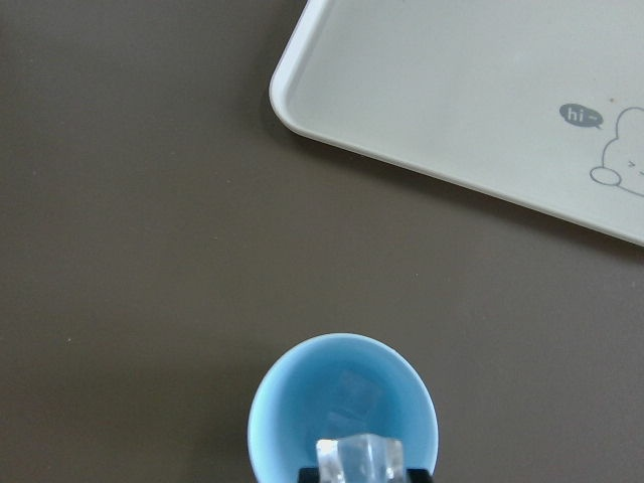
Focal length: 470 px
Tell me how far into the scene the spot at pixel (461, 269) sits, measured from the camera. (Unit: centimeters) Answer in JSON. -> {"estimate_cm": 28.5}
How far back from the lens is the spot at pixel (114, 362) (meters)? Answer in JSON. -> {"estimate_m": 0.278}
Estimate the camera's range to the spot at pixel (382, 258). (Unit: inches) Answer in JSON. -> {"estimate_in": 11.4}
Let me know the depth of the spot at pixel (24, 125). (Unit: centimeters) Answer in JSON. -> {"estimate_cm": 32.8}
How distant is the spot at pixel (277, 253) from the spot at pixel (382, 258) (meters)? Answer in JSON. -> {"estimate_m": 0.066}
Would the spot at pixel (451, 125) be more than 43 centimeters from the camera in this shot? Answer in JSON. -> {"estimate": false}
